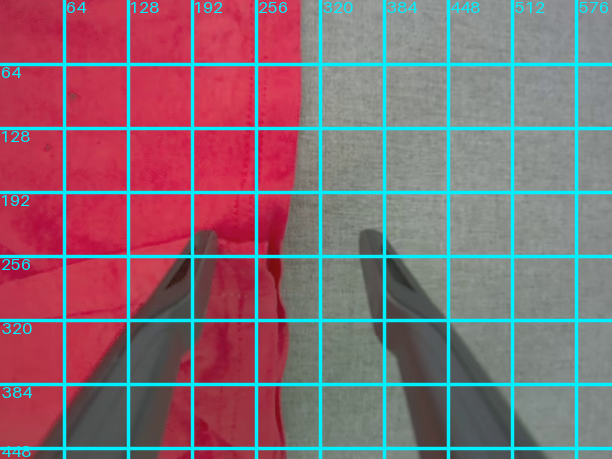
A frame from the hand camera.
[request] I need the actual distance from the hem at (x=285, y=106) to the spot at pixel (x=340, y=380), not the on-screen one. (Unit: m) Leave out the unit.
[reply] 0.10
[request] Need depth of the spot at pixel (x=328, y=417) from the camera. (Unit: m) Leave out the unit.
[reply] 0.14
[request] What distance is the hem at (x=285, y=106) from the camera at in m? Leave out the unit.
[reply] 0.13
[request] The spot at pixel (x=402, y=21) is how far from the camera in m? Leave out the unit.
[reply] 0.14
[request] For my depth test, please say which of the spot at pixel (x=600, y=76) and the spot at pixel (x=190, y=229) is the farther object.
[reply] spot at pixel (x=600, y=76)
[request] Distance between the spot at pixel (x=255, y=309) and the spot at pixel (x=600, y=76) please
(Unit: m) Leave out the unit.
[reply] 0.17
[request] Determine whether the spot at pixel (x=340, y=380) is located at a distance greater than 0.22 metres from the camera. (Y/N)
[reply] N
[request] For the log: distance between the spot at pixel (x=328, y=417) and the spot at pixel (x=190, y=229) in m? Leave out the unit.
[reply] 0.09
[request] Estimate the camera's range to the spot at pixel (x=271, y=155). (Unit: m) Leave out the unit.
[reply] 0.13
